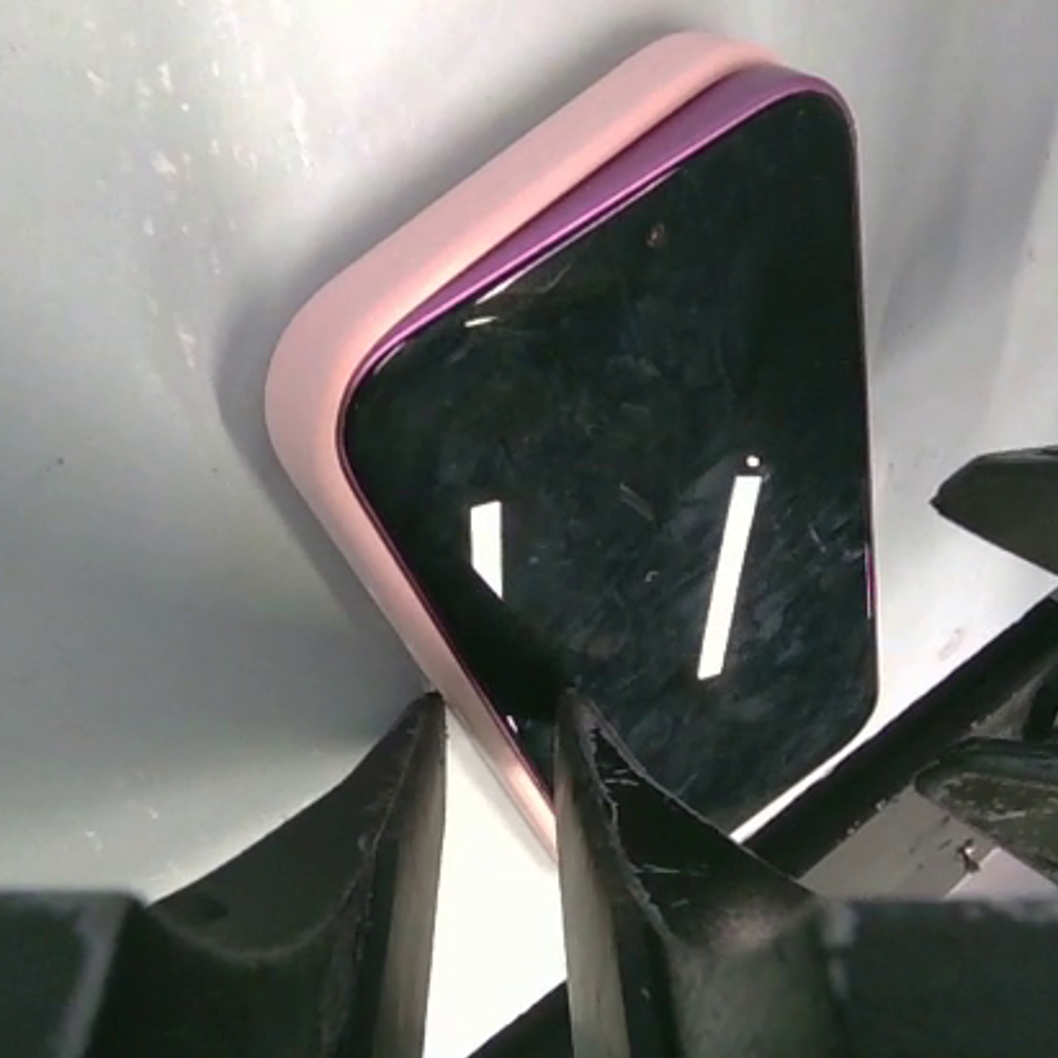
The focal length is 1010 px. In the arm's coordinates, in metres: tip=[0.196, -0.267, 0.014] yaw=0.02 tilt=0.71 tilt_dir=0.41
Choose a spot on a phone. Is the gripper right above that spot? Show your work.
Phone: at (652, 467)
Spot straight below the gripper: (493, 719)
Error right in the image ~ 0.020 m
Error up in the image ~ 0.039 m
Image right, in the arm's axes = (cos(yaw), sin(yaw)) = (cos(0.02), sin(0.02)) = (1.000, 0.020)
Image up, in the arm's axes = (-sin(yaw), cos(yaw)) = (-0.020, 1.000)
Move = error right * image right + error up * image up = 0.020 * (1.000, 0.020) + 0.039 * (-0.020, 1.000) = (0.019, 0.039) m
Goal = tip + move = (0.196, -0.267) + (0.019, 0.039) = (0.215, -0.228) m
Distance to move = sqrt(0.019**2 + 0.039**2) = 0.043 m
Lined up (within 0.02 m)? 0.043 >= 0.02, so no
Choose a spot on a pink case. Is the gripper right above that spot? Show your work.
Pink case: at (320, 361)
Spot straight below the gripper: (493, 719)
Error right in the image ~ -0.022 m
Error up in the image ~ 0.062 m
Image right, in the arm's axes = (cos(yaw), sin(yaw)) = (cos(0.02), sin(0.02)) = (1.000, 0.020)
Image up, in the arm's axes = (-sin(yaw), cos(yaw)) = (-0.020, 1.000)
Move = error right * image right + error up * image up = -0.022 * (1.000, 0.020) + 0.062 * (-0.020, 1.000) = (-0.023, 0.062) m
Goal = tip + move = (0.196, -0.267) + (-0.023, 0.062) = (0.173, -0.205) m
Distance to move = sqrt((-0.023)**2 + 0.062**2) = 0.066 m
Lined up (within 0.02 m)? 0.066 >= 0.02, so no
